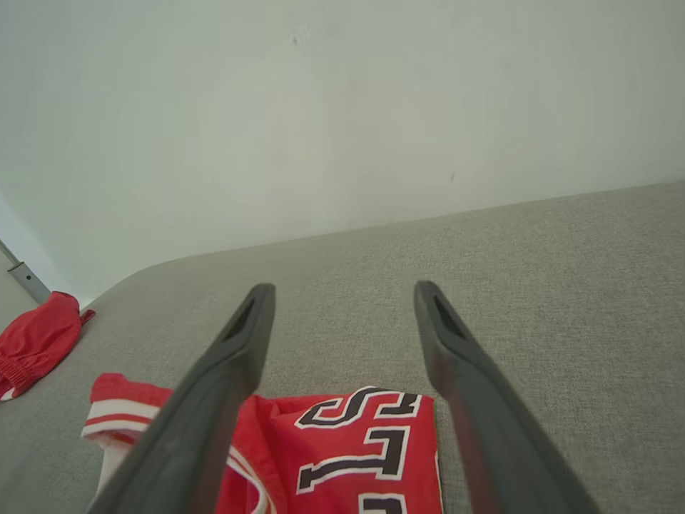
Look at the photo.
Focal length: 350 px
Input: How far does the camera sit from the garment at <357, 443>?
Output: 6.6 inches.
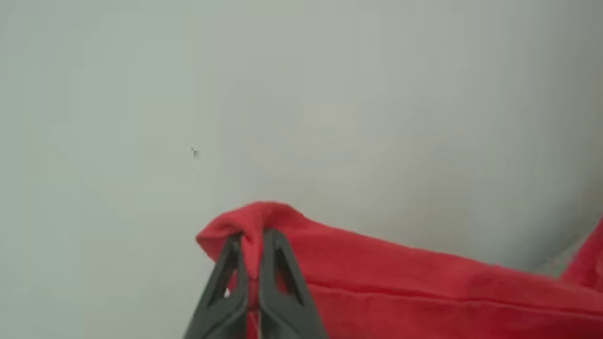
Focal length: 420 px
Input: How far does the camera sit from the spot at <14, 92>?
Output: 10.8 inches.
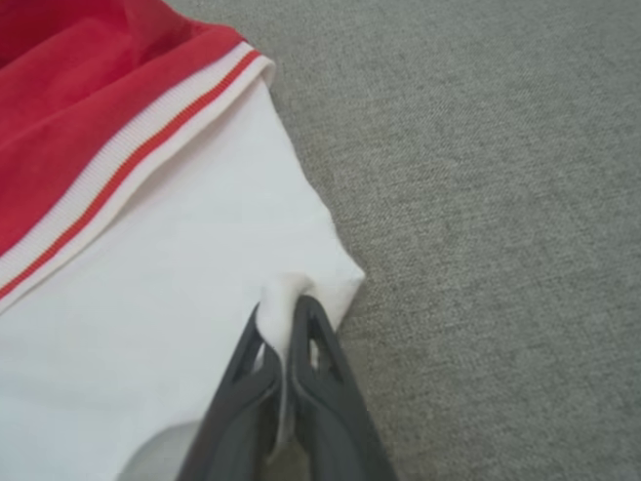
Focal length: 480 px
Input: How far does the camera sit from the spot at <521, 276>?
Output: 4.1 inches.
